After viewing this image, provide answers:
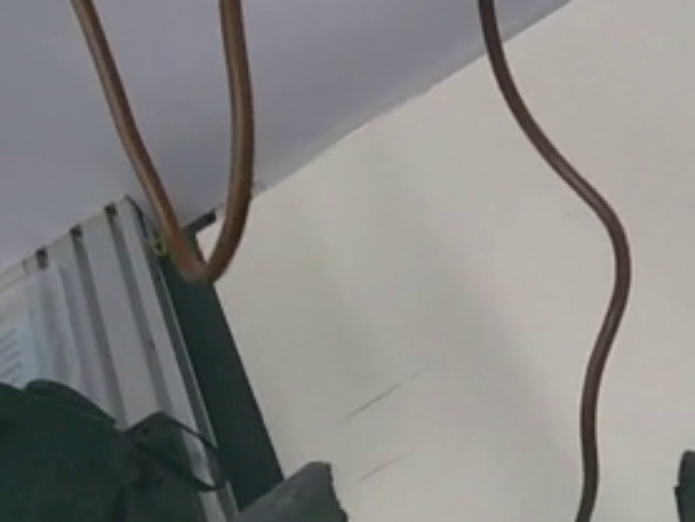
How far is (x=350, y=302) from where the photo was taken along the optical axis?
0.590 m

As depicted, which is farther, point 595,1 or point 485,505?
point 595,1

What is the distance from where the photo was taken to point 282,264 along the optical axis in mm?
637

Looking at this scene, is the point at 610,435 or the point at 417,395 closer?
the point at 610,435

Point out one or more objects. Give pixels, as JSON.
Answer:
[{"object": "brown cable", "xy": [620, 274]}, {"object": "black rail", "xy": [254, 478]}]

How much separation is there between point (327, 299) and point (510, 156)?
0.142 metres

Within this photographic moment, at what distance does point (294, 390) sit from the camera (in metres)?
0.567

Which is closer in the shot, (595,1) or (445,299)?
(445,299)

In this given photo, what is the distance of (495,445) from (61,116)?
392 mm

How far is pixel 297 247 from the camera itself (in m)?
0.641

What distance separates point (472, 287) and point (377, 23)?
0.258m

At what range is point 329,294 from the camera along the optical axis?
60.2cm

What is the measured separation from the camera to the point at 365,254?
609 millimetres

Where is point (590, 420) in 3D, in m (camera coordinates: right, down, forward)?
(0.118, 0.077, 0.463)

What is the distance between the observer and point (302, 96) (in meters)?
0.748

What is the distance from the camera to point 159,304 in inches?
26.03

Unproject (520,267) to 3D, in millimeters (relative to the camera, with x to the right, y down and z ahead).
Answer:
(97, 3, 545)

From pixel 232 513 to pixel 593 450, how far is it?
199 mm
